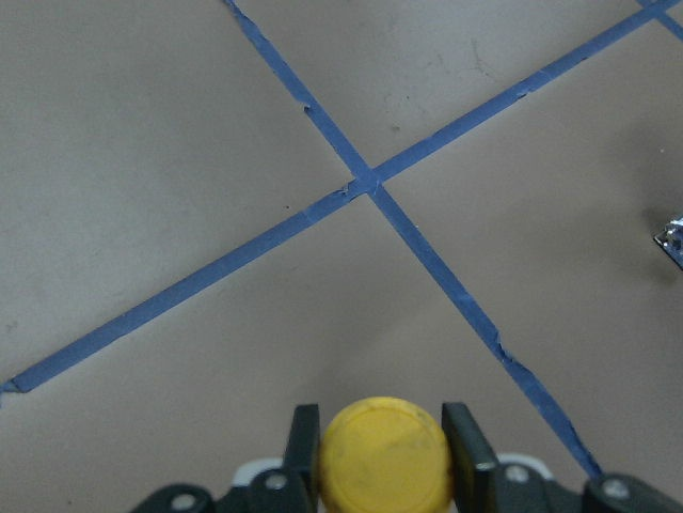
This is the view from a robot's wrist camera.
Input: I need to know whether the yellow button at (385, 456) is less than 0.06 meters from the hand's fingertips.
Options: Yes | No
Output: Yes
